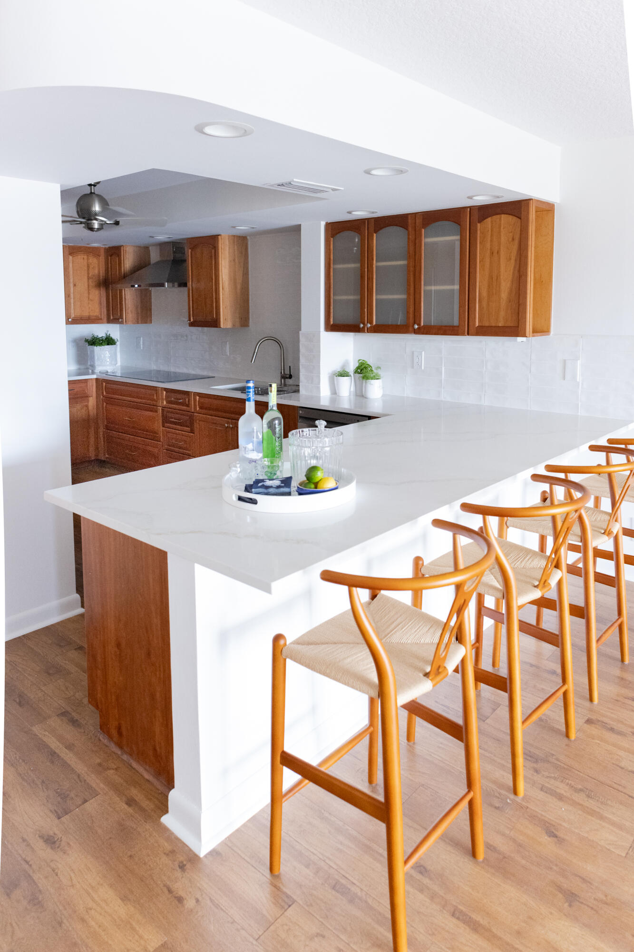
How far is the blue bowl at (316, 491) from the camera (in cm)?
217.4
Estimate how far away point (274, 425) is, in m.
2.439
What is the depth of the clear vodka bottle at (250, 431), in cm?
248.2
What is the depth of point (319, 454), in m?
2.348
